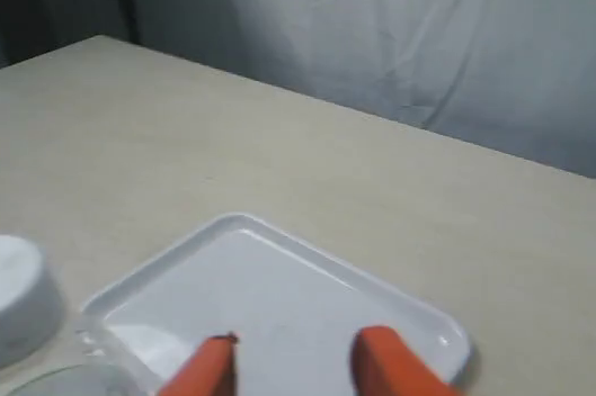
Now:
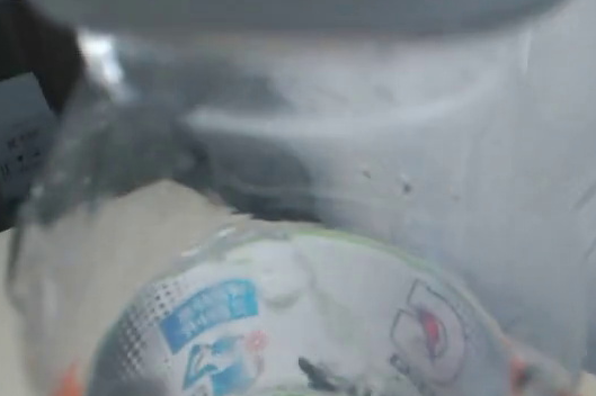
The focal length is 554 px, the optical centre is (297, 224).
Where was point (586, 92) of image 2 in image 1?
out of view
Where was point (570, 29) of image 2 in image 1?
out of view
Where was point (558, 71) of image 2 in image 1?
out of view
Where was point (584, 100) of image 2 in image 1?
out of view
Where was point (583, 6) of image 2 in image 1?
out of view
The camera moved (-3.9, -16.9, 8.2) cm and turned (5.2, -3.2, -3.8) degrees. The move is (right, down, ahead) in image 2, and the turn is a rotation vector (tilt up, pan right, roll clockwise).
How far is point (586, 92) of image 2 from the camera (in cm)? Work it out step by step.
Match in image 1: out of view, so can't triangulate
Depth: about 52.4 cm
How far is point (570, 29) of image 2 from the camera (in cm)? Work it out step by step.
Match in image 1: out of view, so can't triangulate
Depth: about 51.4 cm
